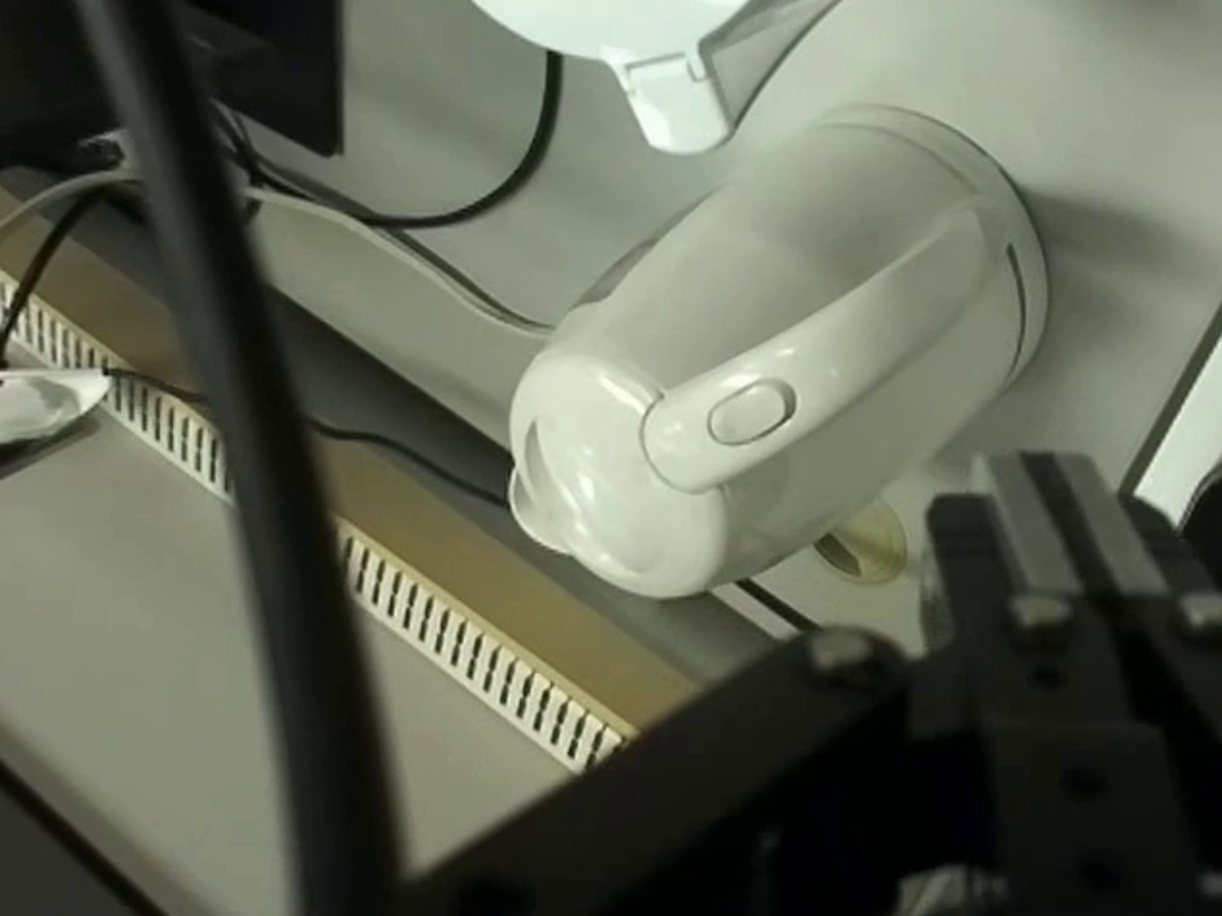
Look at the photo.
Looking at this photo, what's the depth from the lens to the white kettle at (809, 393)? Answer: The white kettle at (809, 393) sits about 18.9 inches away.
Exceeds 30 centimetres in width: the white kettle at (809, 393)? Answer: nope
